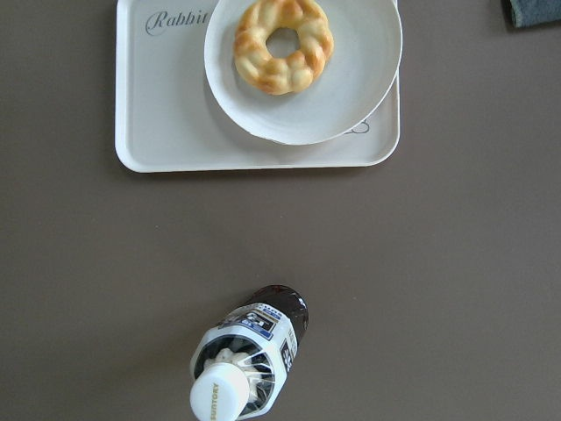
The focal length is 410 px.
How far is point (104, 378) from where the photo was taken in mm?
456

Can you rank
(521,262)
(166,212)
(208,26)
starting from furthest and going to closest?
(166,212) → (208,26) → (521,262)

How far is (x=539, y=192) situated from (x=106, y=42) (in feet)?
1.618

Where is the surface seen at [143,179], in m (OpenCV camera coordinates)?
(-0.156, -0.034, 0.457)

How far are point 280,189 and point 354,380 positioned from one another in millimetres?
210

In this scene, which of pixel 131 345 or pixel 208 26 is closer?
pixel 208 26

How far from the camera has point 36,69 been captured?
0.484 m

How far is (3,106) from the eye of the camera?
490 millimetres

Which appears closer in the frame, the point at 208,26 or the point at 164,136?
the point at 208,26

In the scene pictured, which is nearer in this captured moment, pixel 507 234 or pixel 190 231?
pixel 507 234

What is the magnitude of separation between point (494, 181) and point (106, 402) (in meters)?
0.477

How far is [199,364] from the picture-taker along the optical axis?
26.0 centimetres

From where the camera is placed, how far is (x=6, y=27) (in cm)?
49.3

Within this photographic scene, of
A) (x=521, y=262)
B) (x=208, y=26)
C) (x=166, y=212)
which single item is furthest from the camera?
(x=166, y=212)

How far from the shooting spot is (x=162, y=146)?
1.488ft

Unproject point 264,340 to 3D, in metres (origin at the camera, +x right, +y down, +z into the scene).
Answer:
(-0.011, 0.084, 0.258)

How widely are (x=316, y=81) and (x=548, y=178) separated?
0.247 meters

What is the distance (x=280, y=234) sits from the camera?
1.411 ft

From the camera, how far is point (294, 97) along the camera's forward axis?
428 mm

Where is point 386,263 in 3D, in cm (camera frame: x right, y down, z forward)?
(10.6, 5.5, 41.2)

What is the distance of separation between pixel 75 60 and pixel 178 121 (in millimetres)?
150

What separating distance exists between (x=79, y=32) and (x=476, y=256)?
506 mm

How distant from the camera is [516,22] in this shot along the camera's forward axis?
0.392m
